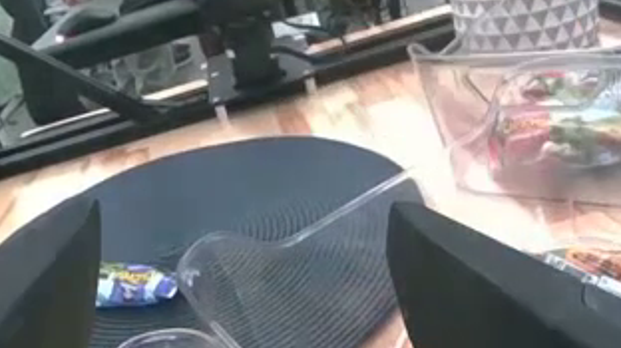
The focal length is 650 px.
Query: What's the distance to pixel <534, 174> from the camera position, in cm?
Result: Roughly 46.2 cm.
Query: distance pixel <233, 106> and pixel <321, 82>
(Unit: cm)
Result: Roughly 10.8 cm.
Query: If I'm looking through this camera, how far away is pixel <275, 32>, in cm?
Result: Roughly 81.8 cm.
Query: Find the distance between pixel <140, 116> and the camera. (Unit: cm)
Result: Roughly 75.4 cm.
